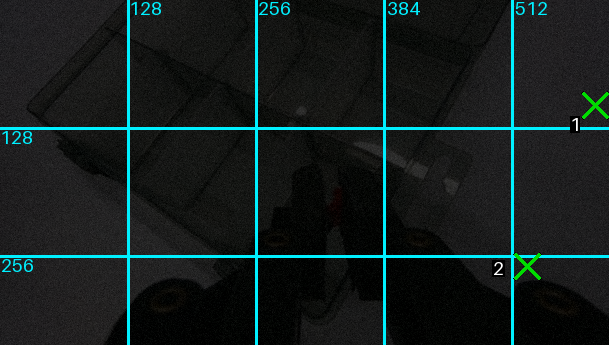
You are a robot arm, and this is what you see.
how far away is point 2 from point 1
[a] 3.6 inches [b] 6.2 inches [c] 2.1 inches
a
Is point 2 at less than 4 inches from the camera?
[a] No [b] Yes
a
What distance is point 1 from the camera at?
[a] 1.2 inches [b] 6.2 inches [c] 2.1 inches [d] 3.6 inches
b
